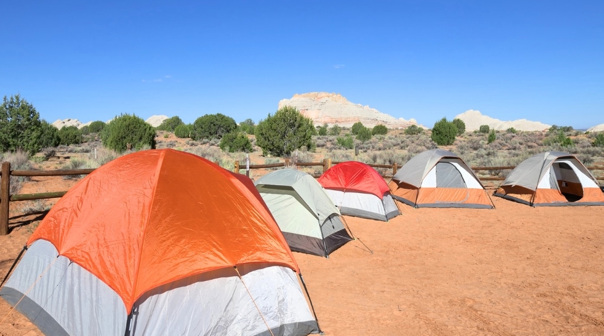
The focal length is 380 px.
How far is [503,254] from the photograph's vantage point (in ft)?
24.4

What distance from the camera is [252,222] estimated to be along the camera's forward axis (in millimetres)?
4319

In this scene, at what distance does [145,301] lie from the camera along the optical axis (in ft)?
11.5

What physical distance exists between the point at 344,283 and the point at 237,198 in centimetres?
251

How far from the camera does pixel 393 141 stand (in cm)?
3557

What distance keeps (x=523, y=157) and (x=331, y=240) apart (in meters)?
18.6

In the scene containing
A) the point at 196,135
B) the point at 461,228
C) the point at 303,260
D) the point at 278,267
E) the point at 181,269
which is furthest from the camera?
the point at 196,135

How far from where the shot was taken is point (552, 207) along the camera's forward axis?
1200cm

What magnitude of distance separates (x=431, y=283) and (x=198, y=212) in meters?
3.92

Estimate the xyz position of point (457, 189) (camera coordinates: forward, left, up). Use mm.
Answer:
(12027, -4995, -682)

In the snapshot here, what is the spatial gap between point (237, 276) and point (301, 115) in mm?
21459

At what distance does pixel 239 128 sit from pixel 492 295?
43.8 meters

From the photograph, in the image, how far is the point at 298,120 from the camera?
2410 centimetres

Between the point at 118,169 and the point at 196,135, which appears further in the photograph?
the point at 196,135

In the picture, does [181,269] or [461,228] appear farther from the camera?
[461,228]

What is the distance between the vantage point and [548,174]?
12.4 m

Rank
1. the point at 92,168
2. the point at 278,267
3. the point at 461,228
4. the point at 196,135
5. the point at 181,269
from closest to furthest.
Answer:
the point at 181,269, the point at 278,267, the point at 461,228, the point at 92,168, the point at 196,135

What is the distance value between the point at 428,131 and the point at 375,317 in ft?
178

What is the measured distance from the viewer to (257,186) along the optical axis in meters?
7.73

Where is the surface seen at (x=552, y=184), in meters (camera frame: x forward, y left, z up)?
(12.66, -8.58, -0.58)

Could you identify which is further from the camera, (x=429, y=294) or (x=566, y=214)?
(x=566, y=214)

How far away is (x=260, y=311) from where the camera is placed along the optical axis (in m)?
3.99

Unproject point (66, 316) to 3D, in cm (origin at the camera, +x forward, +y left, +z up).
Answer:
(402, 243, -154)
